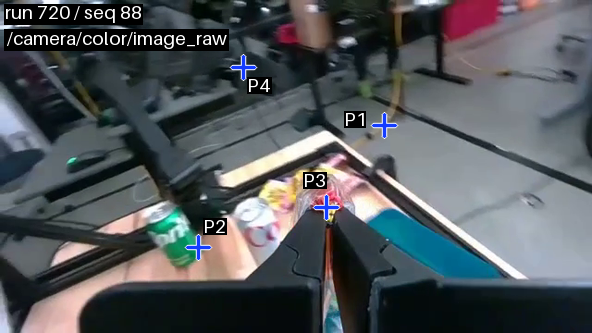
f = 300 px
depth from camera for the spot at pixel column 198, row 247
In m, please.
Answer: 0.59
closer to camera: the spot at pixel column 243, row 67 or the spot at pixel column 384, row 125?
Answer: spot at pixel column 243, row 67
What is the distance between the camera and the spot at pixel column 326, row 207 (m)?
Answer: 0.10
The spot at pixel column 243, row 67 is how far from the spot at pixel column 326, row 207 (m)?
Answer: 0.25
